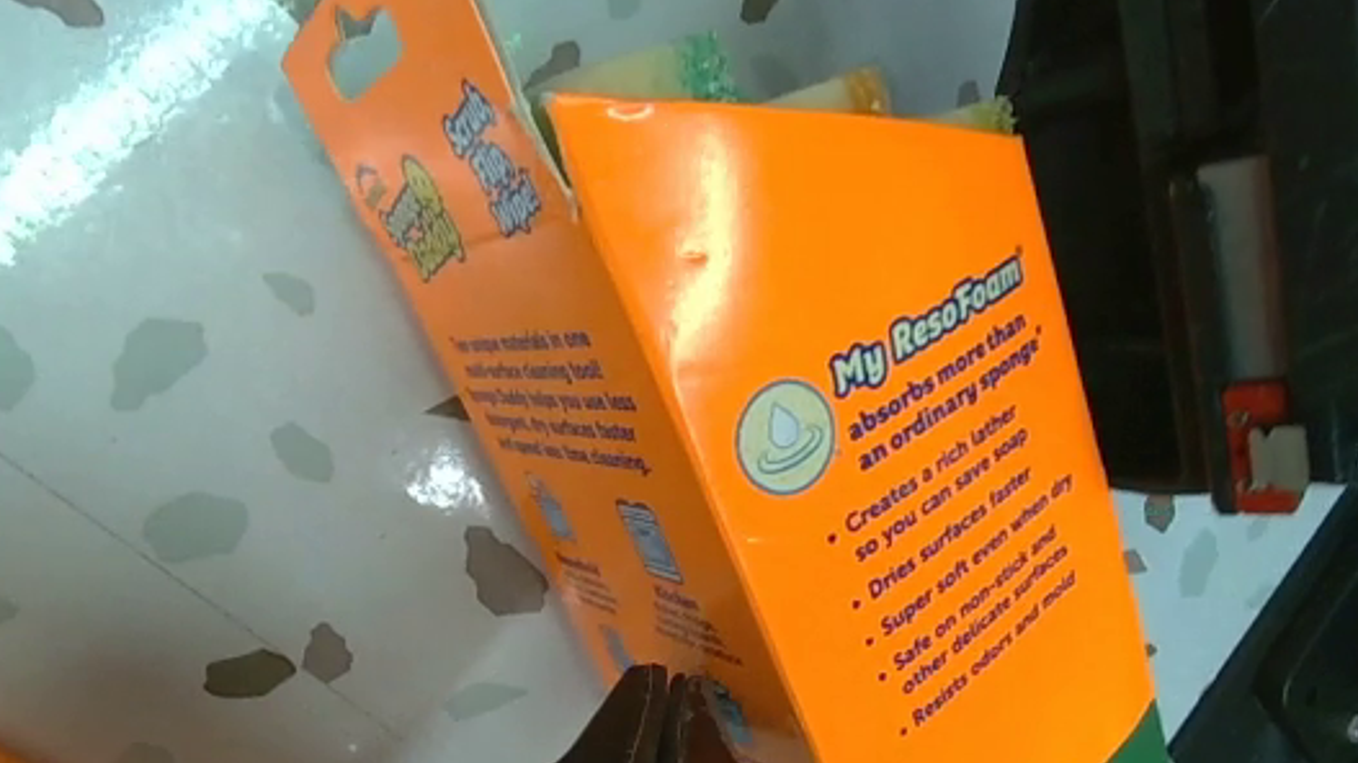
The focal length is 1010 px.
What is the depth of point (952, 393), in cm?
13.3
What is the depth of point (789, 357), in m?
0.117
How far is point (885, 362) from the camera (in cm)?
12.6
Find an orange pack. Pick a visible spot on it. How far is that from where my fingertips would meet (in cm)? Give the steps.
Where the fingertips would meet: at (666, 690), depth ≈ 14.8 cm
Orange pack: at (761, 362), depth ≈ 11.4 cm
Ahead = object depth - fingertip depth = 11.4 - 14.8 = -3.4 cm
Right of the fingertips ≈ 1.3 cm
Down from the fingertips ≈ -4.3 cm
Total distance = √(ahead² + right² + down²) = √((-3.4)² + 1.3² + (-4.3)²) = 5.6 cm
